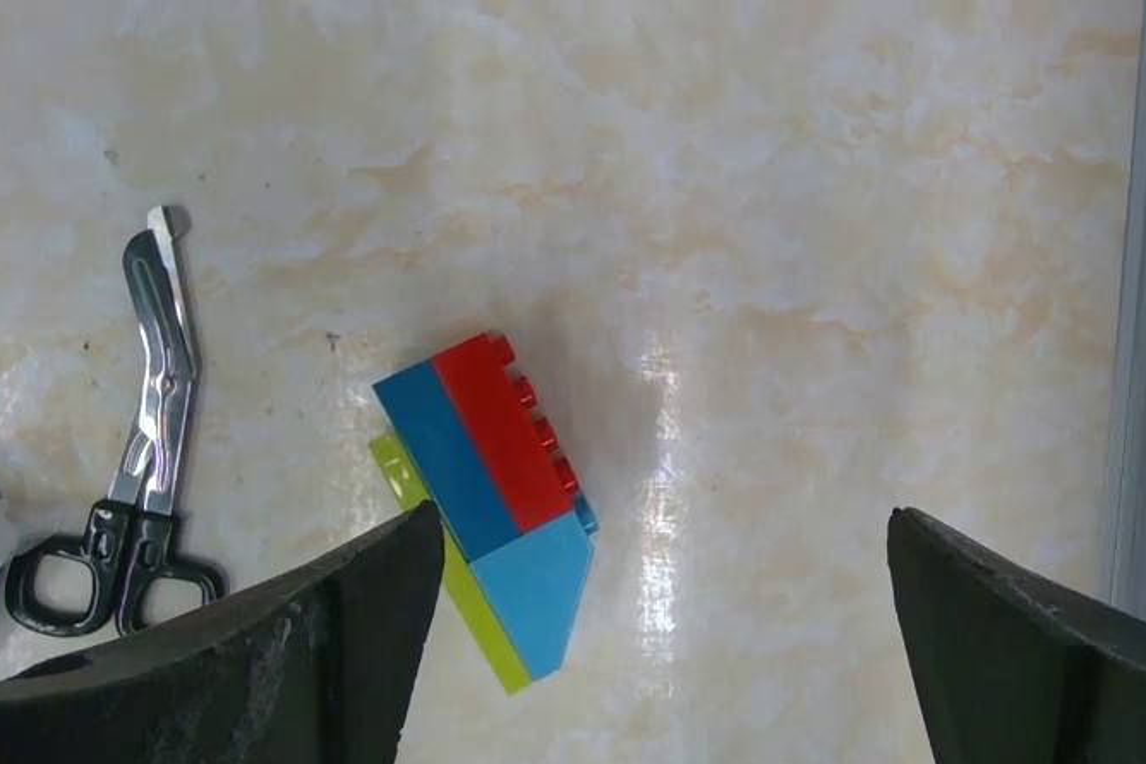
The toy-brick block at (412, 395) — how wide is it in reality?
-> 1.9 cm.
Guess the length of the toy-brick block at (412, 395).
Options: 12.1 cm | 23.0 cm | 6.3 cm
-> 6.3 cm
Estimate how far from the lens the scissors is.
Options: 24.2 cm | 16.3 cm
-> 24.2 cm
